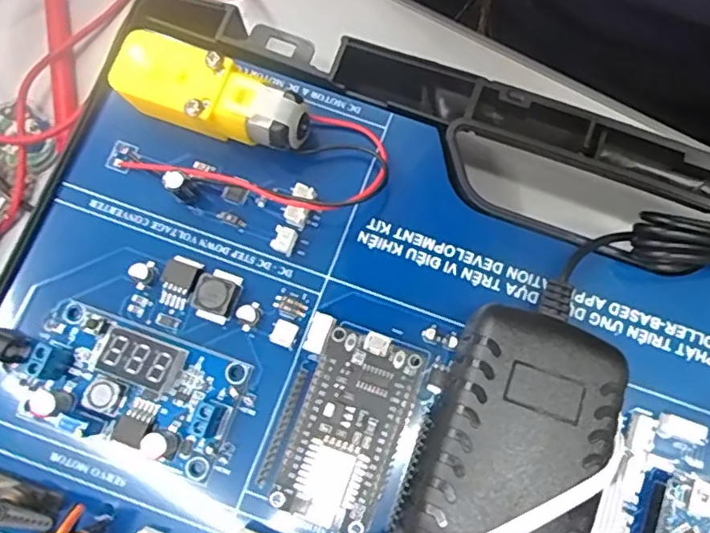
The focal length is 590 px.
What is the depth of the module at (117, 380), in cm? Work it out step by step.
Endpoints: (9, 371), (231, 451)
Real size: about 7.6 cm
Size in pixels = sqrt((231 - 9)^2 + (451 - 371)^2) = 236 px
Distance from the camera = focal length * real size / size in pixels = 590 * 7.6 / 236 = 19.0 cm
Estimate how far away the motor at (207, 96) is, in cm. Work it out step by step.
Endpoints: (113, 60), (308, 127)
Real size: about 7.1 cm
Size in pixels = sqrt((308 - 113)^2 + (127 - 60)^2) = 206 px
Distance from the camera = focal length * real size / size in pixels = 590 * 7.1 / 206 = 20.3 cm
